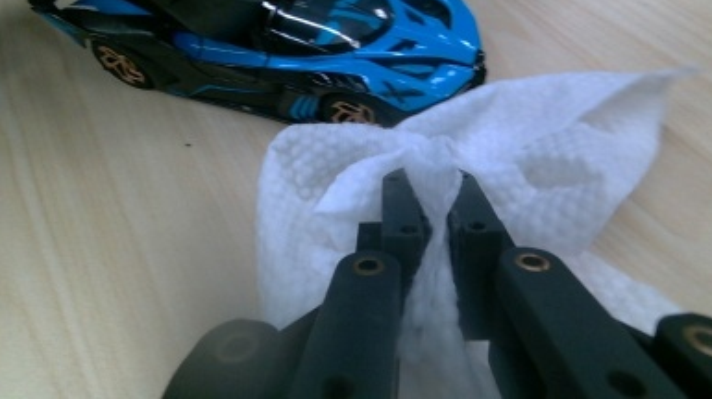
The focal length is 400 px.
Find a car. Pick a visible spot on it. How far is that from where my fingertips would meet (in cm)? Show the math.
Where the fingertips would meet: at (421, 200), depth: about 11.2 cm
Car: at (337, 37), depth: about 12.5 cm
Forward = object depth - fingertip depth = 12.5 - 11.2 = 1.3 cm
Right of the fingertips: about -2.5 cm
Down from the fingertips: about -5.0 cm
Straight-line distance = sqrt(forward^2 + right^2 + down^2) = sqrt(1.3^2 + (-2.5)^2 + (-5.0)^2) = 5.7 cm
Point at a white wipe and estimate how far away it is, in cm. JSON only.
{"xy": [550, 135], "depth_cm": 9.9}
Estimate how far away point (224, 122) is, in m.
0.140
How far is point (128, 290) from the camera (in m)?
0.109
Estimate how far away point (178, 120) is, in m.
0.142
